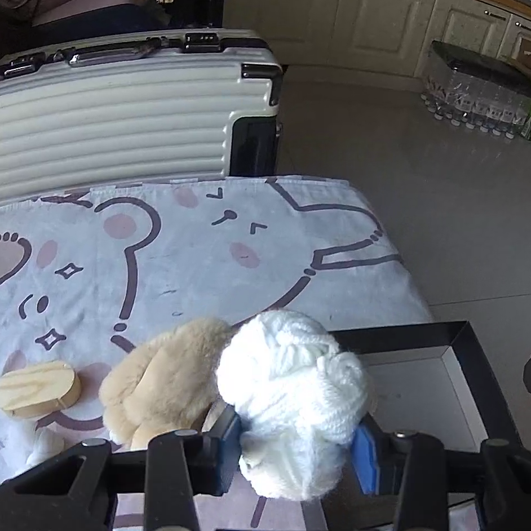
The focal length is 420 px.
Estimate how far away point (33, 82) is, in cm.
41.5
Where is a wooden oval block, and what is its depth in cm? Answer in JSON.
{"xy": [38, 390], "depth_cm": 34.9}
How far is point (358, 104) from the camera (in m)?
1.269
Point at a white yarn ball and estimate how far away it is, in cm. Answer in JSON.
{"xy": [298, 393], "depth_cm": 13.2}
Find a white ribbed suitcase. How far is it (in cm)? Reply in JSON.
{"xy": [163, 102], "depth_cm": 49.0}
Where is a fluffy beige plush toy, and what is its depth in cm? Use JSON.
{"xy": [160, 390], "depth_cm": 32.5}
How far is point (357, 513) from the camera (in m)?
0.336
